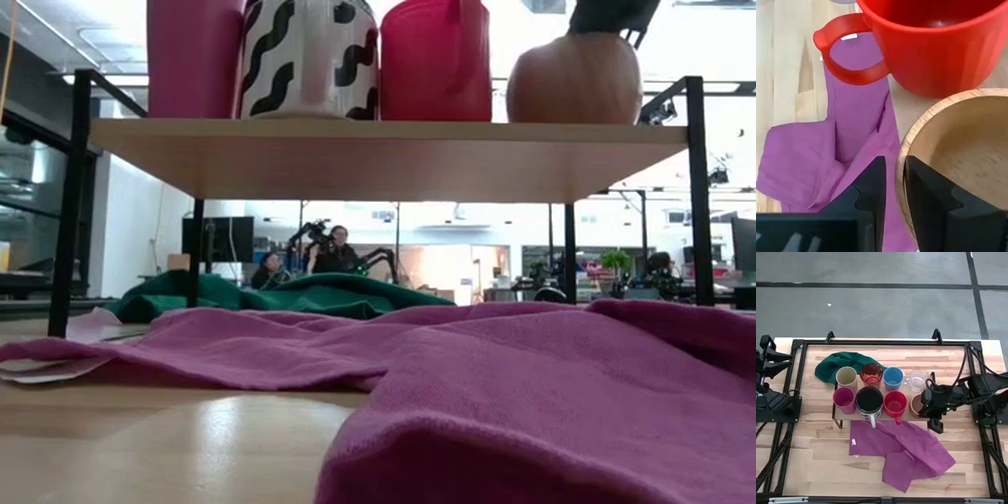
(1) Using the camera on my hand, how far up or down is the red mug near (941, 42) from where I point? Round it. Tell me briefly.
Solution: You need 6 centimetres up.
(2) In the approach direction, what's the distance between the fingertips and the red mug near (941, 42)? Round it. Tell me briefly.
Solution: 1 centimetre along the approach axis.
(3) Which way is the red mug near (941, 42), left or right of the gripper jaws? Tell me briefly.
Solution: Pretty sure it's right.
